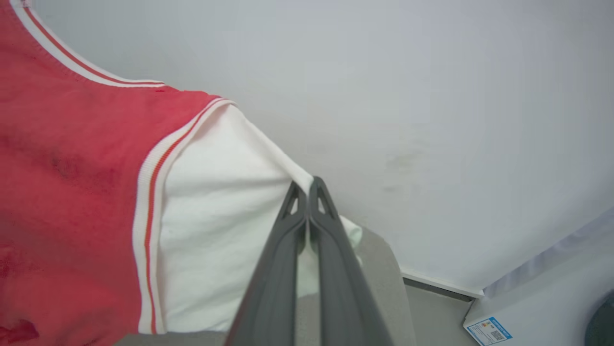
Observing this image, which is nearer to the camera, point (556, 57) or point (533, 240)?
point (556, 57)

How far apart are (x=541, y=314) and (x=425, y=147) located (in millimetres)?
580

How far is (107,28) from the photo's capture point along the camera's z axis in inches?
17.76

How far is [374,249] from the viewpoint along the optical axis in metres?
0.461

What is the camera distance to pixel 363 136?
1.674ft

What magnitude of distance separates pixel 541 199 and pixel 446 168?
266mm

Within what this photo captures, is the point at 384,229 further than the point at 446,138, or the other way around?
the point at 384,229

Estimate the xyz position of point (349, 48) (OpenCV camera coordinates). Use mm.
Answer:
(77, -220, 417)

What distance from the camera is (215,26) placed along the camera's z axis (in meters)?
0.426

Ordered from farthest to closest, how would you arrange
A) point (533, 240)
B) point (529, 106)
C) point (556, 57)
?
point (533, 240) > point (529, 106) > point (556, 57)

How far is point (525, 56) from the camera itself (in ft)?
1.246

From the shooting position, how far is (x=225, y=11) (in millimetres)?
411

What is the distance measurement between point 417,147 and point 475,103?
5.23 inches

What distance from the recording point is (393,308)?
371 mm

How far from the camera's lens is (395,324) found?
35.5 centimetres

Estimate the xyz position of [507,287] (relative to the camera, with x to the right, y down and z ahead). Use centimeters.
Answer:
(64.7, 37.8, 72.2)

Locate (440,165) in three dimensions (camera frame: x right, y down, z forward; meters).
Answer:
(0.302, -0.011, 0.522)

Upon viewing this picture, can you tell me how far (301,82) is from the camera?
465 mm

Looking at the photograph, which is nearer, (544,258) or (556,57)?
(556,57)

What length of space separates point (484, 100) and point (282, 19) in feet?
1.321

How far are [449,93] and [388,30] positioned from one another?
0.164 m

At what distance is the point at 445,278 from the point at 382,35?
2.558 ft

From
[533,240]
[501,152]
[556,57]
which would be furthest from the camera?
[533,240]
